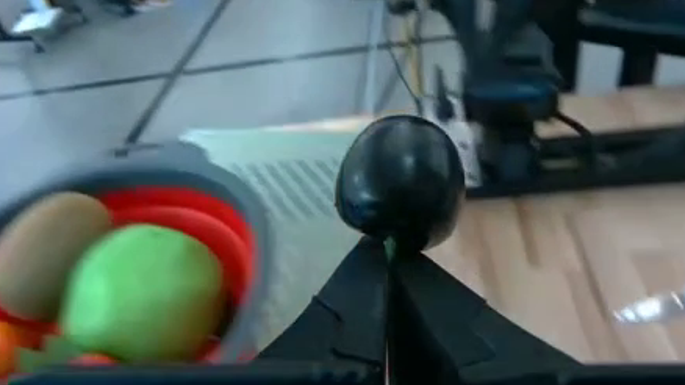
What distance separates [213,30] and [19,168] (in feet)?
4.759

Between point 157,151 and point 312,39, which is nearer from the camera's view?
point 157,151

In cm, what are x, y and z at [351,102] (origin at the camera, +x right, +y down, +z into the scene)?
(3.8, -41.7, 232.6)

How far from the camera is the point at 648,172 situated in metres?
0.496

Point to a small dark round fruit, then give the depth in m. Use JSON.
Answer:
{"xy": [399, 182], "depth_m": 0.093}

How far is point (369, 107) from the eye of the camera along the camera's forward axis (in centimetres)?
226.8

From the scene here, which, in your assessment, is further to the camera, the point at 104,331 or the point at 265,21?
the point at 265,21

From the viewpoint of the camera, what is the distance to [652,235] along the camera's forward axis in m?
0.457

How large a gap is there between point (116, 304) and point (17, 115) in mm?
3022

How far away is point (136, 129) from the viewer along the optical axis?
2.414 metres

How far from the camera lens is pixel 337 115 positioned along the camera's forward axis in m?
2.266

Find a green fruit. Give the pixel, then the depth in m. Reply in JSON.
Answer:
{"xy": [143, 295], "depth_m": 0.231}

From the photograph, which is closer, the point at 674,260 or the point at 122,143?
the point at 674,260

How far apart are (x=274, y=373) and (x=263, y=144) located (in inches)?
16.46

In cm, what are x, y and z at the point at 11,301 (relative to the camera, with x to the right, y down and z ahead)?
(-16.8, 5.5, 25.6)

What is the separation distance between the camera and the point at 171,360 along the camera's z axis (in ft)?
0.780

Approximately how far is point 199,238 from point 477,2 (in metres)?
0.198

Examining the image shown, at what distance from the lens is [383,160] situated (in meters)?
0.095

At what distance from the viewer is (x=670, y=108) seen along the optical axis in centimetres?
57.9
